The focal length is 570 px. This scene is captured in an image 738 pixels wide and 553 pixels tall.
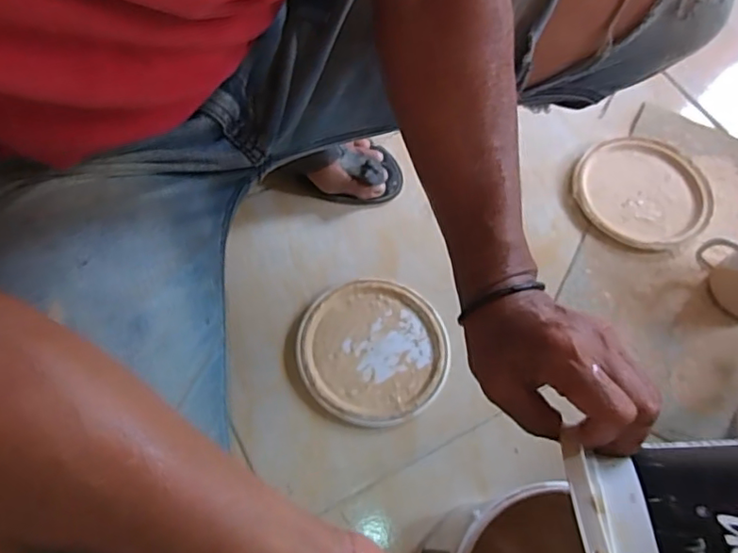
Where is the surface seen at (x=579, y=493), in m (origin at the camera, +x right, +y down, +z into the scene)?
(0.117, 0.123, 0.330)

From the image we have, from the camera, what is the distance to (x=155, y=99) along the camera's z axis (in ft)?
1.113

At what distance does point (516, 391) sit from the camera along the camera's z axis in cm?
38.1

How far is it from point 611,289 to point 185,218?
0.558 meters

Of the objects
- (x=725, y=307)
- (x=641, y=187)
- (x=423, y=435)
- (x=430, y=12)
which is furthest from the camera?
(x=641, y=187)

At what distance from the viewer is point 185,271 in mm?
381

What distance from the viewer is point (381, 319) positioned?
0.701 m

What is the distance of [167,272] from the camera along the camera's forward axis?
1.207 ft

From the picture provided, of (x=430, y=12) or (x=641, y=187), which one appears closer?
(x=430, y=12)

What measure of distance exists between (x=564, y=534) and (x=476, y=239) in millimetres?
290

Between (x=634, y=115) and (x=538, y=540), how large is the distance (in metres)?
0.635

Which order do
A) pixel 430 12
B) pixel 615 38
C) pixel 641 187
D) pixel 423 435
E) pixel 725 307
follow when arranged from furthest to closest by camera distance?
pixel 641 187 → pixel 725 307 → pixel 423 435 → pixel 615 38 → pixel 430 12

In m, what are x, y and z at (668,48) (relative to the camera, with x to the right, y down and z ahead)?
(0.239, -0.184, 0.490)

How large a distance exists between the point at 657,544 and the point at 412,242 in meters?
0.495

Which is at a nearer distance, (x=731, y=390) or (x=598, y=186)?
(x=731, y=390)

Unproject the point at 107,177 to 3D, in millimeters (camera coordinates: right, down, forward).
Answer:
(-182, -69, 382)

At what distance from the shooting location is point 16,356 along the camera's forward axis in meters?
0.237

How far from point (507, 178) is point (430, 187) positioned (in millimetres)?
55

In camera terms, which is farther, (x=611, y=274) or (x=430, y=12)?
(x=611, y=274)

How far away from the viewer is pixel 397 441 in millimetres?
649

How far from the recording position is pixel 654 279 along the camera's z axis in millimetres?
767

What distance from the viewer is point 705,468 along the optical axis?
0.341 m

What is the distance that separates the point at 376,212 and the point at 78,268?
1.560 ft
